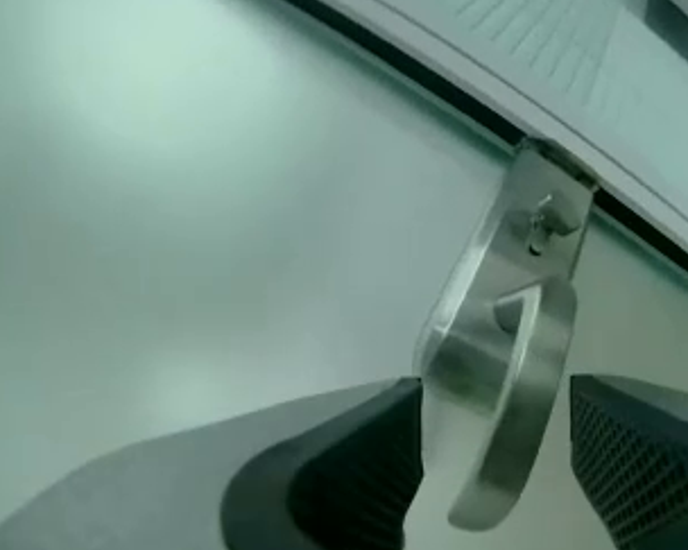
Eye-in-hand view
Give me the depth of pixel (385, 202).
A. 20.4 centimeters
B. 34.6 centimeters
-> A.
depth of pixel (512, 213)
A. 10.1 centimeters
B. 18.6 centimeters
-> B.
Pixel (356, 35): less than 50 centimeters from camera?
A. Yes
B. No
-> A.
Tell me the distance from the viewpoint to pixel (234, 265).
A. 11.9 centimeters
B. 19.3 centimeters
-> B.
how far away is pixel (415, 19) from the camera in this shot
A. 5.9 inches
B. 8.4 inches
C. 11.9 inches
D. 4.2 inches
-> B.
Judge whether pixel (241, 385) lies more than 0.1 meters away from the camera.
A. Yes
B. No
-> A.
